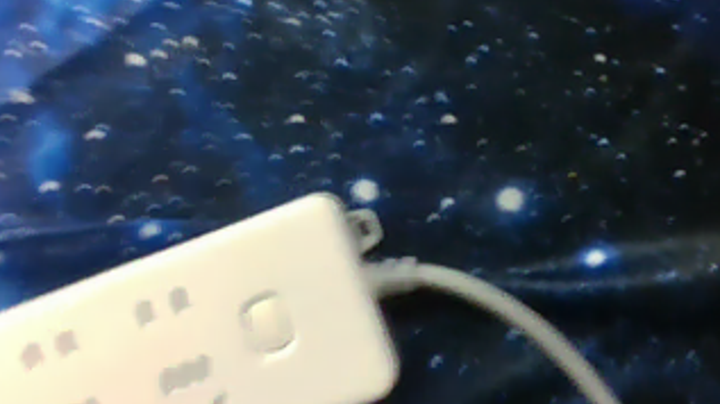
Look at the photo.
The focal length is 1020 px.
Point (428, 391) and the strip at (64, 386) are 0.129 meters apart.
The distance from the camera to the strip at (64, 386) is 0.361 meters.
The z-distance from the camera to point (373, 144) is 0.380 meters.
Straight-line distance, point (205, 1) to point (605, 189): 0.164 meters.
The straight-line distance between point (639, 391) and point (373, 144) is 0.132 meters.
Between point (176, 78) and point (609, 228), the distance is 0.170 meters.
